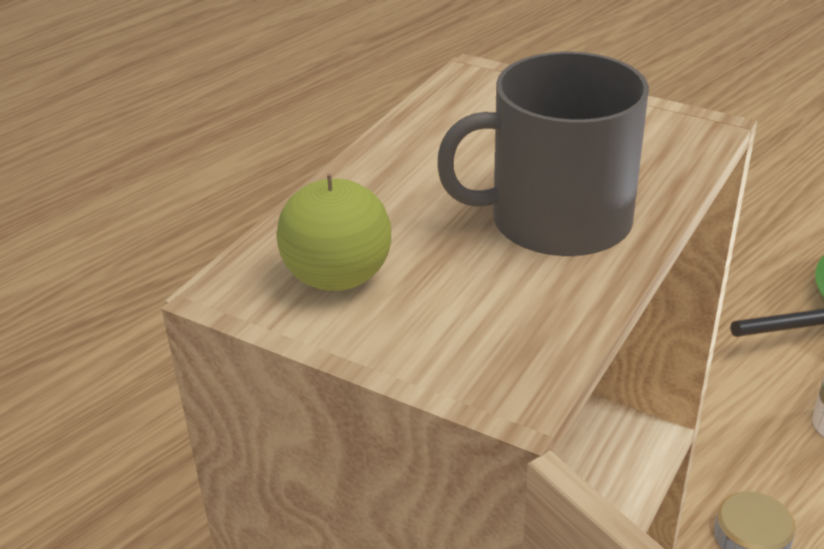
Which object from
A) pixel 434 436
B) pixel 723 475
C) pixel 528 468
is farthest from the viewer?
pixel 723 475

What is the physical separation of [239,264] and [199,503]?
719 mm

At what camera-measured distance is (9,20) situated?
7.971 ft

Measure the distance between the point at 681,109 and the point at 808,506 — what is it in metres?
0.676

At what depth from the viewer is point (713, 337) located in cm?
87.4

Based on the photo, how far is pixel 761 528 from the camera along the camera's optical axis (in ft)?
3.906

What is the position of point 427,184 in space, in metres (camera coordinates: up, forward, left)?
(0.059, 0.707, -0.010)

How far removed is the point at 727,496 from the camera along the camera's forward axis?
1.274 metres

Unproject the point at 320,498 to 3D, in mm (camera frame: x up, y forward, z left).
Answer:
(-132, 634, 54)

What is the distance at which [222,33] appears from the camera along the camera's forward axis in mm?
2341

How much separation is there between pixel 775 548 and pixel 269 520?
708 mm

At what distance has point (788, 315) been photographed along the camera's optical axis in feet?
4.732

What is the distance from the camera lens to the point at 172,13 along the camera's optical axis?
2436mm

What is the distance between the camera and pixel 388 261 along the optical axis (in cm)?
64.1

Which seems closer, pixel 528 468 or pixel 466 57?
pixel 528 468

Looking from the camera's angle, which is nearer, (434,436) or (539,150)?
(434,436)

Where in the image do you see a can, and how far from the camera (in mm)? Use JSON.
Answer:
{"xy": [754, 522], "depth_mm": 1197}

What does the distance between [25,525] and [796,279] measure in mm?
1119
